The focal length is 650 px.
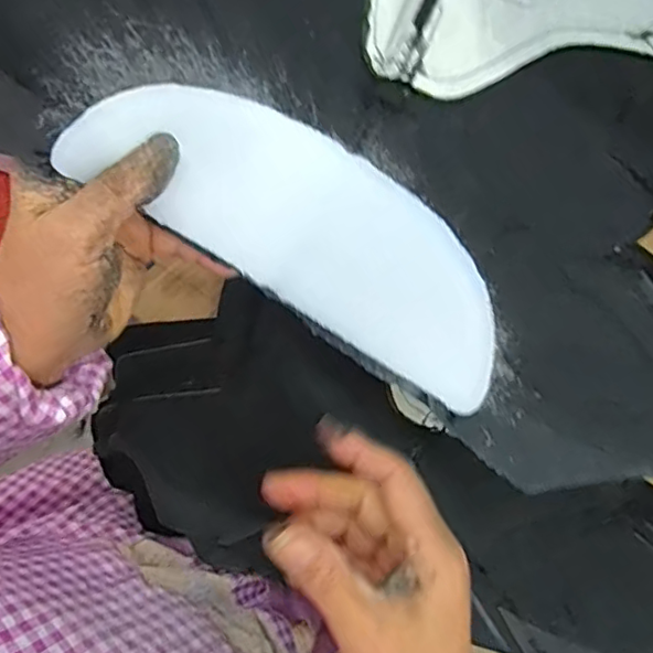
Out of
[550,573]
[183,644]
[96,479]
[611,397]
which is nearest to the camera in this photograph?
[611,397]

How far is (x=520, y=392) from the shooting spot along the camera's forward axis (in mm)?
259

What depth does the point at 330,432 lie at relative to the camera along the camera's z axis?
0.31 metres

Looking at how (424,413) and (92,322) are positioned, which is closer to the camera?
(92,322)

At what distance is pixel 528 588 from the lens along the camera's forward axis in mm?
388

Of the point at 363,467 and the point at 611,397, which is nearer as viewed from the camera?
the point at 611,397

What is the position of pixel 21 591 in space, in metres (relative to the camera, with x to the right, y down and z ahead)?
(-0.120, 0.105, 0.257)

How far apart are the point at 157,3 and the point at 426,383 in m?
0.19

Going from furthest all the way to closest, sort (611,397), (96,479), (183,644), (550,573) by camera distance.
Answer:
(96,479) → (550,573) → (183,644) → (611,397)

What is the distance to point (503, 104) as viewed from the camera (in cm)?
28.2

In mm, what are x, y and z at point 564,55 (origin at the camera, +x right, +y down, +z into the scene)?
(101, -115, 277)

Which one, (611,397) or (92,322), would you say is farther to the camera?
(92,322)

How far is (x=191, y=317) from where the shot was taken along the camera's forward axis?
48.2 centimetres

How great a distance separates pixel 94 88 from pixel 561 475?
0.784 feet

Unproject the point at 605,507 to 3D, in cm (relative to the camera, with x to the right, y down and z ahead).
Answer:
(17.1, 11.2, 40.1)

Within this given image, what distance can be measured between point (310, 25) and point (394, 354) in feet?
0.49

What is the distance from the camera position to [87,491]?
470mm

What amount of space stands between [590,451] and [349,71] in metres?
0.19

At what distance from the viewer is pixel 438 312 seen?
0.28 metres

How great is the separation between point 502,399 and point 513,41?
15.7cm

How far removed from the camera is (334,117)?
300mm

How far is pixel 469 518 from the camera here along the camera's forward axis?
394mm

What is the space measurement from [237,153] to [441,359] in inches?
4.99
